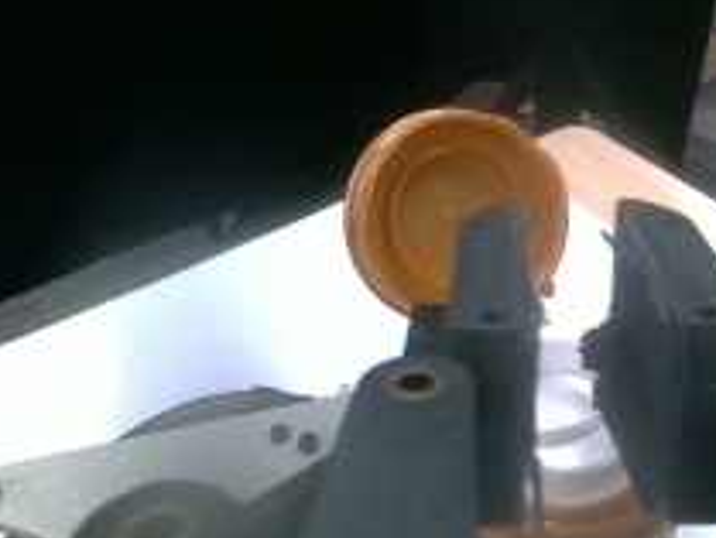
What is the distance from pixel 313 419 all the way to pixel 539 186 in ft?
0.274

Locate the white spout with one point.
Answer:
[577,430]

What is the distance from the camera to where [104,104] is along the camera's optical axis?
1.216 metres

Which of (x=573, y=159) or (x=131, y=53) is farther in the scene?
(x=131, y=53)

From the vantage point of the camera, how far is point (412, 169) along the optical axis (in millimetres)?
131

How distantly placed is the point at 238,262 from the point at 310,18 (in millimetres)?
817

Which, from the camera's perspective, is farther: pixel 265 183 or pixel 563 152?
pixel 265 183

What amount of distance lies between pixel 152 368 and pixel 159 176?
0.889 m

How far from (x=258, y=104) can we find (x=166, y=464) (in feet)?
3.910

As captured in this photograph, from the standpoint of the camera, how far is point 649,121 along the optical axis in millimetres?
1504

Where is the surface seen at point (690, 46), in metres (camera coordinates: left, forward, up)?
(-0.669, 1.390, 0.451)

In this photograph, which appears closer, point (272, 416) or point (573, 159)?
point (272, 416)

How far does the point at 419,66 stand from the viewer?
1376 millimetres

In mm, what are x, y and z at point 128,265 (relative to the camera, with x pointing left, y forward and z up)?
(460, 1655, 11)

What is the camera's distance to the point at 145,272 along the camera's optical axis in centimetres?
162.3

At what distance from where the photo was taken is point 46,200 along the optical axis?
4.231 feet

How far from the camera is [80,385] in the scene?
0.480 meters

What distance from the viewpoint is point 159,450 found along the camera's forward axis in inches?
6.60
